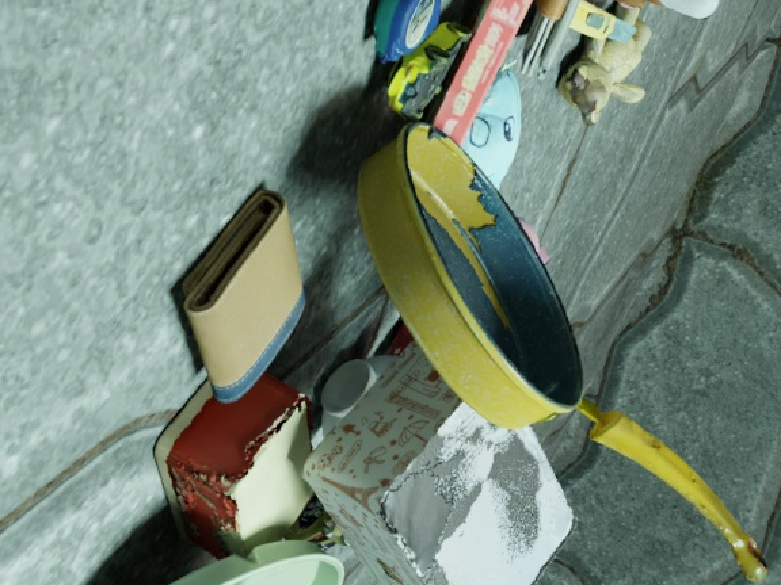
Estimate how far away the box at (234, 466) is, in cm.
81.8
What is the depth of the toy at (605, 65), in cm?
122.4
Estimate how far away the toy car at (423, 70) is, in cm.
79.0
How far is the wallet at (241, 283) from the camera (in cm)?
71.8
